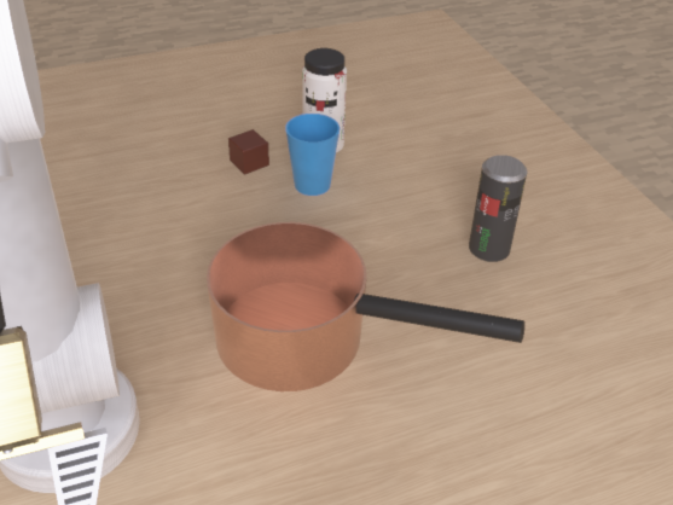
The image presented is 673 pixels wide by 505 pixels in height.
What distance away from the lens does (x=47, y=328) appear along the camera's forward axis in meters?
0.668

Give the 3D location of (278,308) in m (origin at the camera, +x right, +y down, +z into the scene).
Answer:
(-0.068, 0.066, 0.942)

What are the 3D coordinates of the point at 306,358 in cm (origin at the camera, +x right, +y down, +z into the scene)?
(-3.1, 10.8, 82.5)

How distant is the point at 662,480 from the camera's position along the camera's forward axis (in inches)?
31.12

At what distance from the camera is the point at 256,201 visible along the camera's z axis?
1098 mm

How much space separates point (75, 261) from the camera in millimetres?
1000

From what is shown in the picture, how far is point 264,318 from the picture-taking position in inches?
36.63

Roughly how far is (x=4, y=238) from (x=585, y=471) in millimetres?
574

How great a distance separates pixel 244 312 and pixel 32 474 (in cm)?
29.1

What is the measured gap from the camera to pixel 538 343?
3.009 ft

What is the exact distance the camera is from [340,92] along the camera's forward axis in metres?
1.113

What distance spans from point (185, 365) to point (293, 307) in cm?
14.3

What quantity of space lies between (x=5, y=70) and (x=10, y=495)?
0.537 metres

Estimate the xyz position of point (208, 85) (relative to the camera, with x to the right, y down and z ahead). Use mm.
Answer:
(-214, -279, 1326)

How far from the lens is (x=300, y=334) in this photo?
79.7 centimetres

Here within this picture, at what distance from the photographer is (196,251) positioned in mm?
1018

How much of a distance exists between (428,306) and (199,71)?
2.416ft
